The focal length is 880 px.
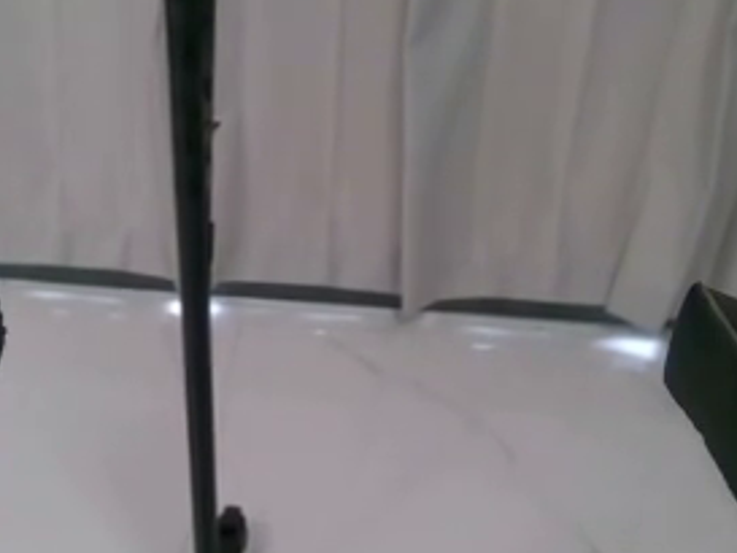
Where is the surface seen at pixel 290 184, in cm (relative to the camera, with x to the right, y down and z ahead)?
(-14.1, -15.9, 156.4)

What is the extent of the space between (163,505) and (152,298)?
527mm

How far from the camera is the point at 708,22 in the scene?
4.743 feet

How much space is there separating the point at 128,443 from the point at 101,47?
658mm

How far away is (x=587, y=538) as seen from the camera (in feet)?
3.79

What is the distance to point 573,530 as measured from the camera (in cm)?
116.7

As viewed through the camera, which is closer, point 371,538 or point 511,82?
point 371,538

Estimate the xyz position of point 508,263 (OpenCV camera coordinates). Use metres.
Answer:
(0.251, -0.019, 1.630)

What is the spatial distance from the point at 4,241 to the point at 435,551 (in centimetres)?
100.2

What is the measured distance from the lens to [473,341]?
1.55 m

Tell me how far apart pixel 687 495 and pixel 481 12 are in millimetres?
799

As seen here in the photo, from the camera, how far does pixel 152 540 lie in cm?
106.6

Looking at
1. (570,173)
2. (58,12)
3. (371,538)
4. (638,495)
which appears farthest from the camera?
(570,173)

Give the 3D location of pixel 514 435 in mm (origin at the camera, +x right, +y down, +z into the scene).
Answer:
(218, 245, 1338)

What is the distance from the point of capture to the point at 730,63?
1445 mm

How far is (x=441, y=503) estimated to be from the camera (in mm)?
1188

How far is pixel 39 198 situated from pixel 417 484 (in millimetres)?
863

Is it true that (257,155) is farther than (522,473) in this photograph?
Yes

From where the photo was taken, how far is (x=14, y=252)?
1592 millimetres

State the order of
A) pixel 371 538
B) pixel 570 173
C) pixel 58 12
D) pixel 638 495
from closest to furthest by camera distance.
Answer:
pixel 371 538 < pixel 638 495 < pixel 58 12 < pixel 570 173

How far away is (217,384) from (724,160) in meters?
0.90

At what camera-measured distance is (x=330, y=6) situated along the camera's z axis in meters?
1.43
